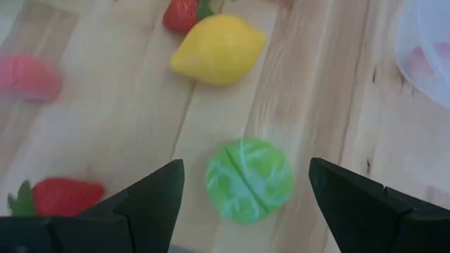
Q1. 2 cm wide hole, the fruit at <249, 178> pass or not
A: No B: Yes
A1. A

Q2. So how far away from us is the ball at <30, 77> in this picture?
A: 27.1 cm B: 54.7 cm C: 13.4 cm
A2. C

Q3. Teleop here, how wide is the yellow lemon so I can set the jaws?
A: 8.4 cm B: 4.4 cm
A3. B

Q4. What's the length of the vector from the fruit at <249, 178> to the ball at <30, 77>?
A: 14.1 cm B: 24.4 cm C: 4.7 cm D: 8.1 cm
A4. A

